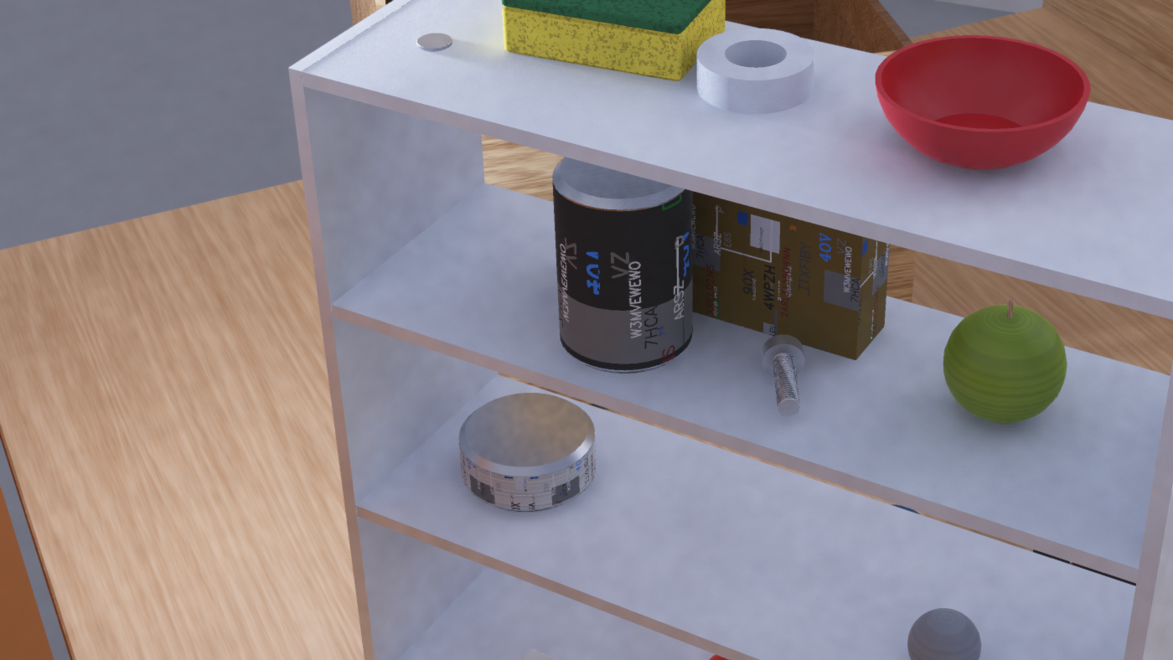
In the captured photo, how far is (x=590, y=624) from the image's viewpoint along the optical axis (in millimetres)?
1348

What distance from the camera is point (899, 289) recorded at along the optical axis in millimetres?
1562

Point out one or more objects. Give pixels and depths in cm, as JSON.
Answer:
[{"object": "bowl", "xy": [981, 99], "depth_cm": 98.9}]

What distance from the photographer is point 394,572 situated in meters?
1.29

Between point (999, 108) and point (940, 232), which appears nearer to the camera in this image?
point (940, 232)

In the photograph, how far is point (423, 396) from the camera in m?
1.26

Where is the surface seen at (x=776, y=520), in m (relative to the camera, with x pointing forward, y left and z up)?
(1.201, -0.116, -0.116)

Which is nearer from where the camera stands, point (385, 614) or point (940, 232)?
point (940, 232)

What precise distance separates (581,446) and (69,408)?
0.56 m

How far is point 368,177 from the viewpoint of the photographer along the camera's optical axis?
1.14m

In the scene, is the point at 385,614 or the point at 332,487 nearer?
the point at 385,614

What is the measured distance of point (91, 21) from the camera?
13.791ft

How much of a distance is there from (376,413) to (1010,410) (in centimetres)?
40.7

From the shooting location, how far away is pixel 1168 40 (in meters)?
1.98

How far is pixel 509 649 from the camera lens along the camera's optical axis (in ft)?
4.36

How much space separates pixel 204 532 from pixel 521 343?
45.4 cm

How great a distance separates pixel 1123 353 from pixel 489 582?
0.57 meters

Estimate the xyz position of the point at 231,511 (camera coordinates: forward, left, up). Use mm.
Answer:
(1476, 266, -136)
